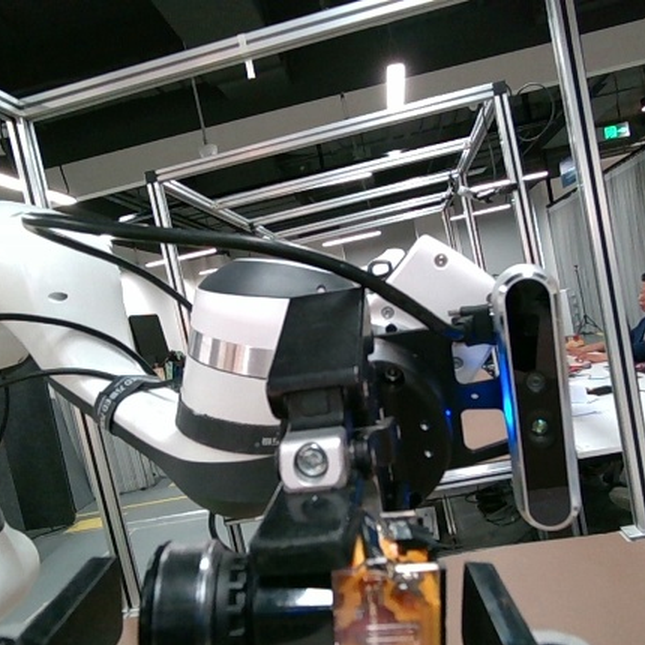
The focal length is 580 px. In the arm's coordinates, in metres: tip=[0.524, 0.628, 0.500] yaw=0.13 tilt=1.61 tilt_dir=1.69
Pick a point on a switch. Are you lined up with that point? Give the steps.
Switch: at (387, 632)
Spot straight below the gripper: (297, 573)
Gap right in the image ~ 0.021 m
Gap up in the image ~ -0.014 m
Image right, in the arm's axes = (cos(yaw), sin(yaw)) = (cos(0.13), sin(0.13)) = (0.992, 0.130)
Image up, in the arm's axes = (-sin(yaw), cos(yaw)) = (-0.130, 0.992)
Move = gap right * image right + gap up * image up = 0.021 * (0.992, 0.130) + (-0.014) * (-0.130, 0.992) = (0.023, -0.011) m
Goal = tip + move = (0.524, 0.628) + (0.023, -0.011) = (0.547, 0.617) m
Length of the move = sqrt(0.023**2 + (-0.011)**2) = 0.025 m
Lined up (within 0.02 m)? 0.025 >= 0.02, so no
